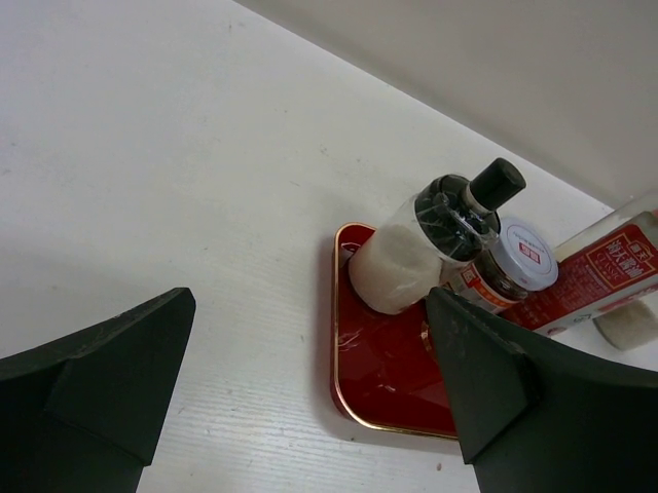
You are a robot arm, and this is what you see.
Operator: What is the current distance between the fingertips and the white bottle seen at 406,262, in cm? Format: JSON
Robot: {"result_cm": 14.5}
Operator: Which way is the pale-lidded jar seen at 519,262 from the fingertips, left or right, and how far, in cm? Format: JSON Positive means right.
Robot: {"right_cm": 14.7}
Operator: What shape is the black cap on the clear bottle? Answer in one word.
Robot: Cylindrical
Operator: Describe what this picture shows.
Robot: A dark two-fingered gripper is over a white surface, near a red tray with a gold rim, a black-capped bottle, a jar and a container with a red label.
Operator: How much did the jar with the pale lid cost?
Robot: Can't tell from the photo.
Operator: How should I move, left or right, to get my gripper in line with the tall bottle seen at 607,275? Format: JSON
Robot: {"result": "right"}
